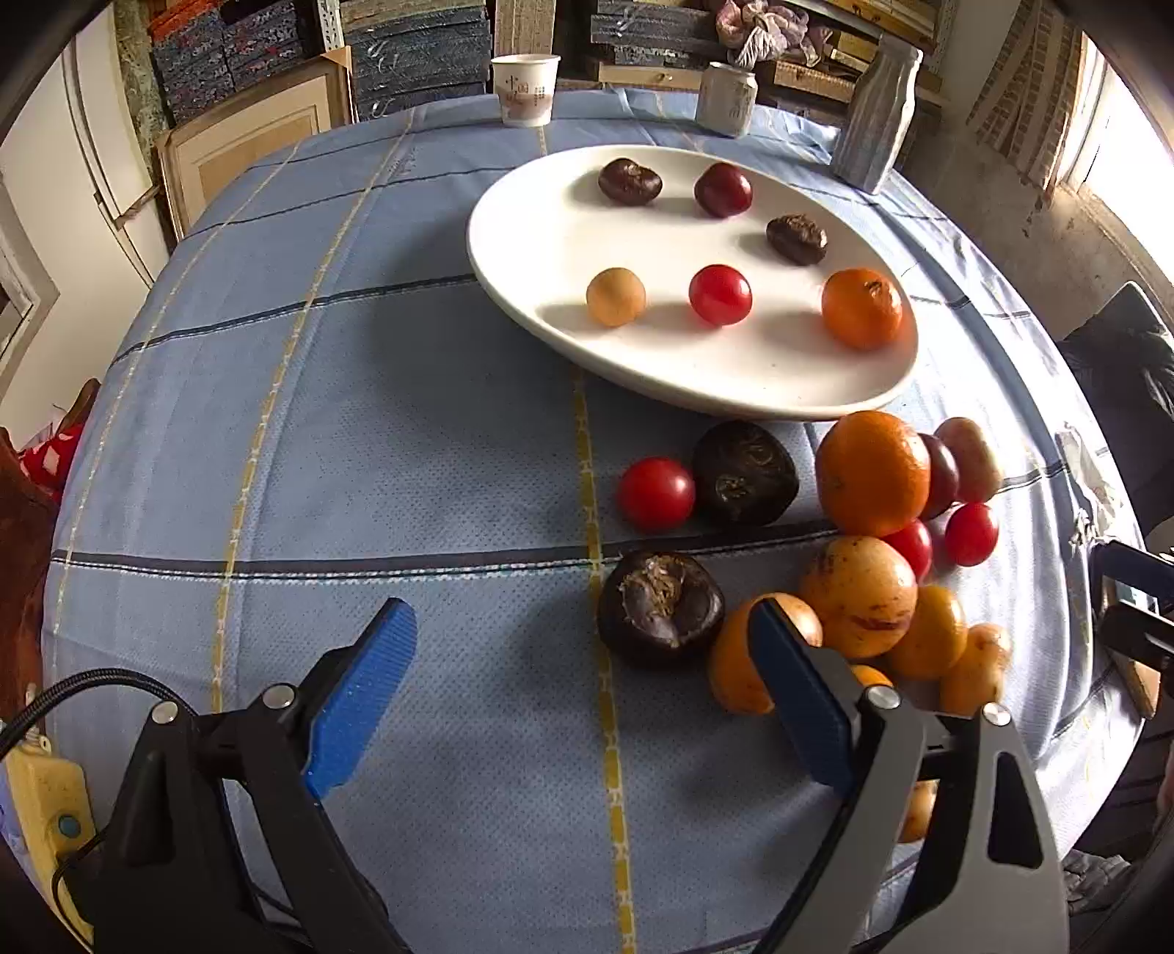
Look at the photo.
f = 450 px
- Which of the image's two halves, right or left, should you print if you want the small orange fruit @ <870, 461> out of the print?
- left
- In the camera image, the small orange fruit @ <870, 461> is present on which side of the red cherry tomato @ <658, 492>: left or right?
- right
